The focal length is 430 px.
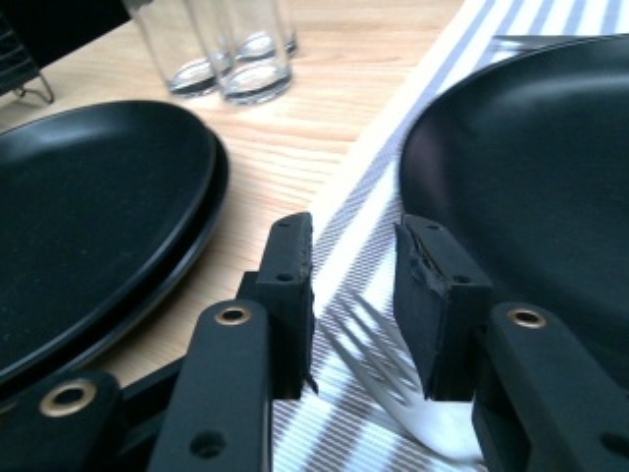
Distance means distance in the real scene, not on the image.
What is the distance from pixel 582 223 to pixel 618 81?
0.102 m

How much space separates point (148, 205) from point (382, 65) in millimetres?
202

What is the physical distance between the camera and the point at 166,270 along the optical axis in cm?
16.4

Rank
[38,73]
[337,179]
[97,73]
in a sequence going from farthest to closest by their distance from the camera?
[97,73]
[38,73]
[337,179]

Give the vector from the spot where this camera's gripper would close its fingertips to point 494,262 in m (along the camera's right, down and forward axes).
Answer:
(0.055, 0.003, 0.041)

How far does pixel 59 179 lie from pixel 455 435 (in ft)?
0.814

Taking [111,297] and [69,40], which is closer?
[111,297]

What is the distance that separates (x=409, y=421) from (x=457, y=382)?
0.202 ft

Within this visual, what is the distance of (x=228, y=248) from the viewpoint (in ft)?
0.684

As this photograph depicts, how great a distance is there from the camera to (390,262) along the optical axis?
180 mm

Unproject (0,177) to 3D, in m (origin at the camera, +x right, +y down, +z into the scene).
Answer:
(-0.198, -0.037, 0.270)

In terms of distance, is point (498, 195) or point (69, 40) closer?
point (498, 195)

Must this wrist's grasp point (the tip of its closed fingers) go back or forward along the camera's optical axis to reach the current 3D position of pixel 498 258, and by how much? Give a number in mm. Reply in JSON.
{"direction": "forward", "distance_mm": 43}

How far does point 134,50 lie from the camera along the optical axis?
0.478 metres

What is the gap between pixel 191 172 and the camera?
20.8 centimetres

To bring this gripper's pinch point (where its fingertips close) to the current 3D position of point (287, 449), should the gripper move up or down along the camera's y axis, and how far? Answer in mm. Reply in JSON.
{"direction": "down", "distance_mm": 61}

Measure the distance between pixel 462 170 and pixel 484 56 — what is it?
14.7cm

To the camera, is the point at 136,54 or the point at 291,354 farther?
the point at 136,54

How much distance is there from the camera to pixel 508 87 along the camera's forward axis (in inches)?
8.75

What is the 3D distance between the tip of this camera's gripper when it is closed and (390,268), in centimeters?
7.0

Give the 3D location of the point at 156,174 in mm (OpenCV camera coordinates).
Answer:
(-86, -34, 233)

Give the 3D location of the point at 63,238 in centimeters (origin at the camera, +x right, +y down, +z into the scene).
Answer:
(-12.4, 0.1, 21.2)

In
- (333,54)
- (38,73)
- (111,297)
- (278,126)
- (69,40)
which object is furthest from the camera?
(69,40)

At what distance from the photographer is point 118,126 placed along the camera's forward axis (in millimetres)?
273

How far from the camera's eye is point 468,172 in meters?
0.194

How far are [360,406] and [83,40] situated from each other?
138.2cm

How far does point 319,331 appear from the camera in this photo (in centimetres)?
16.4
